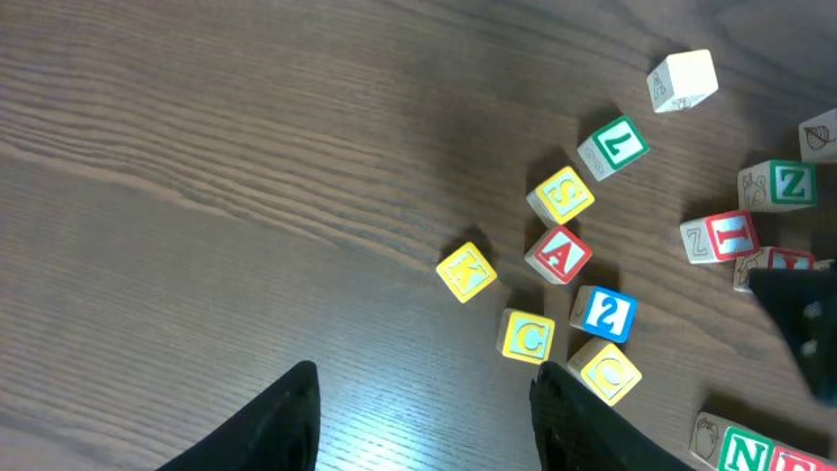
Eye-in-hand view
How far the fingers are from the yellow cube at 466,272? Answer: 18.8 centimetres
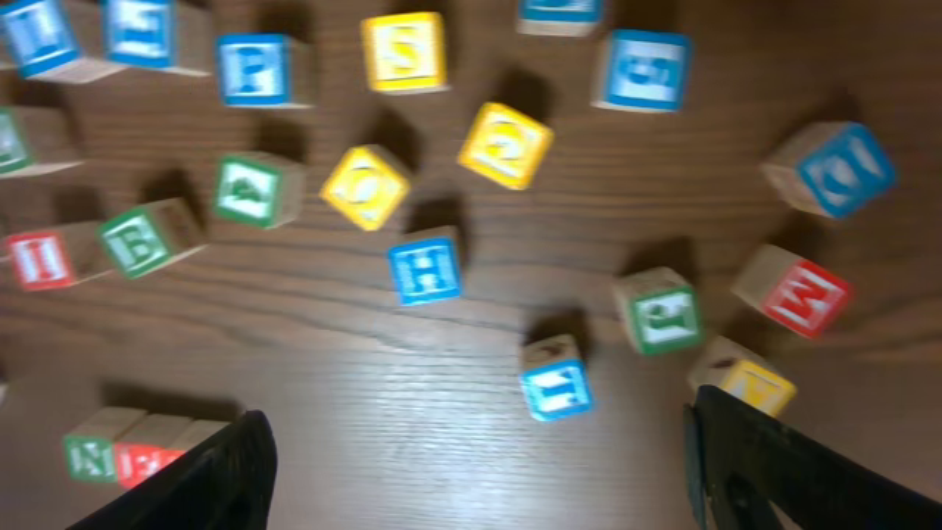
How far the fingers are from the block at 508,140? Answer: 14.8 centimetres
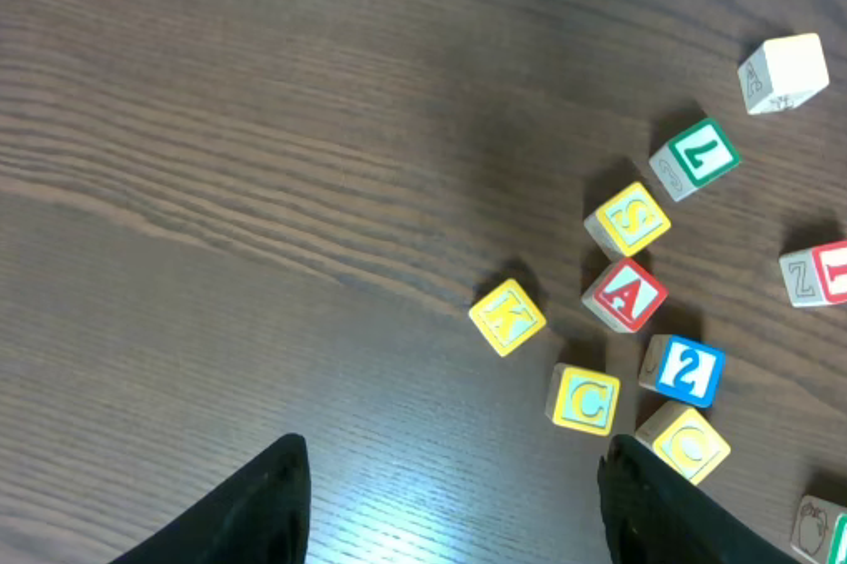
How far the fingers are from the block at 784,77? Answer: 29.9 centimetres
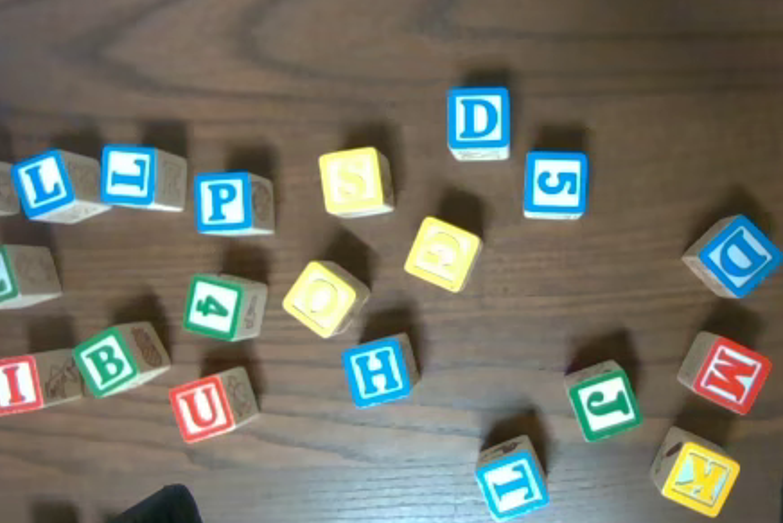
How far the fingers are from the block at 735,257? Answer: 23.2 centimetres
